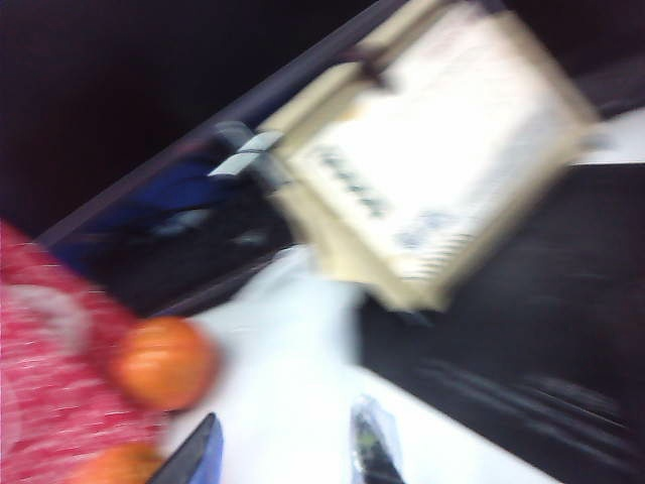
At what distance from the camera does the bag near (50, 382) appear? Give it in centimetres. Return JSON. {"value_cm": 34.4}
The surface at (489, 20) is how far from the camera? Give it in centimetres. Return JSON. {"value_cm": 31.4}
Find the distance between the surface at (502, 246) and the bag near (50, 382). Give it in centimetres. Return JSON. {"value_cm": 34.1}
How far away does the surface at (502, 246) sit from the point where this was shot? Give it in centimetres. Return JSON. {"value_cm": 30.8}
